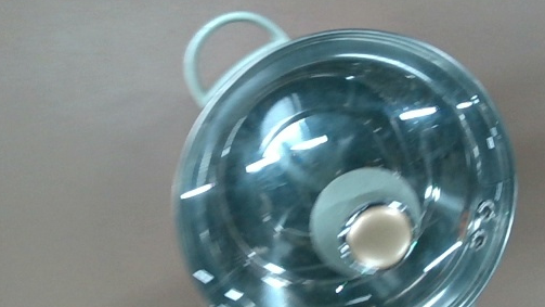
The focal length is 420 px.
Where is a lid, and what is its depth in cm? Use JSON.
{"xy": [346, 183], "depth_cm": 24.5}
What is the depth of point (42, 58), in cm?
36.5
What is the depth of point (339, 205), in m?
0.24
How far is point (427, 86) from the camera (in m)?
0.28
